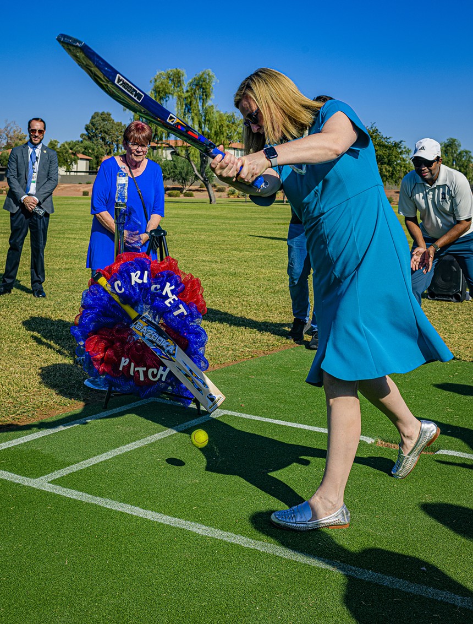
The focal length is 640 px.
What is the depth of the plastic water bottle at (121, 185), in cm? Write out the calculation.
Endpoints: (122, 169), (120, 205)
Real span ≈ 34.9 cm
Apparent span = sqrt((122 - 120)^2 + (205 - 169)^2) = 36 px
Distance = focal length * real span / apparent span = 640 * 34.9 / 36 = 620.4 cm
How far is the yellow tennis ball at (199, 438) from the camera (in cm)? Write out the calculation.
Endpoints: (200, 429), (200, 448)
Real span ≈ 13.8 cm
Apparent span = 448 - 429 = 19 px
Distance = focal length * real span / apparent span = 640 * 13.8 / 19 = 464.8 cm
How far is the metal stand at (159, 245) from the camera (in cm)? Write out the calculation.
Endpoints: (158, 226), (161, 261)
Real span ≈ 31.5 cm
Apparent span = sqrt((161 - 158)^2 + (261 - 226)^2) = 35 px
Distance = focal length * real span / apparent span = 640 * 31.5 / 35 = 576.0 cm
